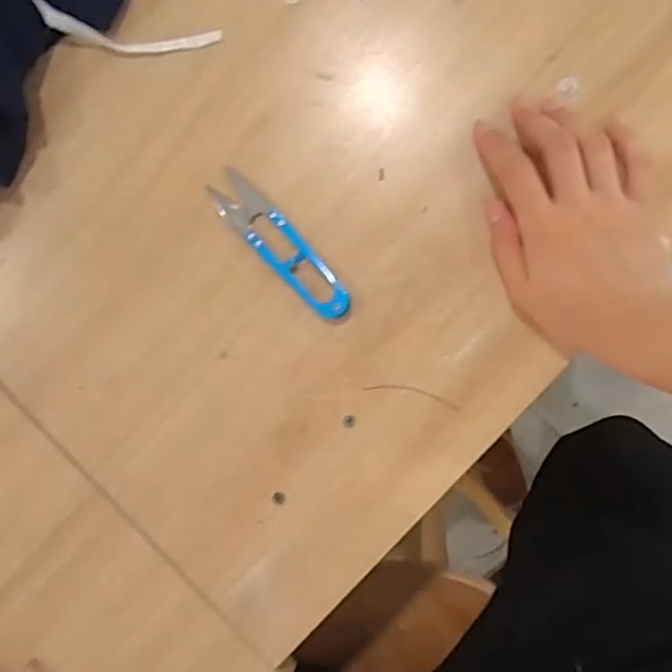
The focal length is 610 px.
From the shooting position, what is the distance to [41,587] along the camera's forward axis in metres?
0.40

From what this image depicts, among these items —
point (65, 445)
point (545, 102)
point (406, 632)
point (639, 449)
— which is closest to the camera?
point (545, 102)

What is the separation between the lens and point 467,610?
1.709ft

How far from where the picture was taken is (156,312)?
39.4 centimetres

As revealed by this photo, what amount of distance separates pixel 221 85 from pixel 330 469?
257 mm

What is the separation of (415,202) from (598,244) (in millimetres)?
109

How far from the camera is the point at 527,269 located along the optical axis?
0.34m

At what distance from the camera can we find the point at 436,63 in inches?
14.80

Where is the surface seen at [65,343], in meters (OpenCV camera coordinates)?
(-0.180, 0.005, 0.404)

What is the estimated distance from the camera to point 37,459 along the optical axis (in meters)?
0.40

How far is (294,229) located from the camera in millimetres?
383

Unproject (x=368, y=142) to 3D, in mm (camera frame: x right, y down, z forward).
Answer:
(20, -121, 379)

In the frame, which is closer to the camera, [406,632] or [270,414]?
[270,414]

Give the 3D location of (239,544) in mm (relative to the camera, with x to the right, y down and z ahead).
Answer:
(-61, 132, 385)

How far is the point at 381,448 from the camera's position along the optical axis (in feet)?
1.23

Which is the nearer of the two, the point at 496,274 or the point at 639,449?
the point at 496,274

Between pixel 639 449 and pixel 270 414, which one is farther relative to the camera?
pixel 639 449

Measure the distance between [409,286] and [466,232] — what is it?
0.05 meters

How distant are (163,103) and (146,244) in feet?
0.31

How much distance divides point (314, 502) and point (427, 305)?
0.14 meters

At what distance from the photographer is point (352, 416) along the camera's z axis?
1.240 feet

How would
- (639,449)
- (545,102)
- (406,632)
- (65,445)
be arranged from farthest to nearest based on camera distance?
(639,449) → (406,632) → (65,445) → (545,102)

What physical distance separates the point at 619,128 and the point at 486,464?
87.5cm
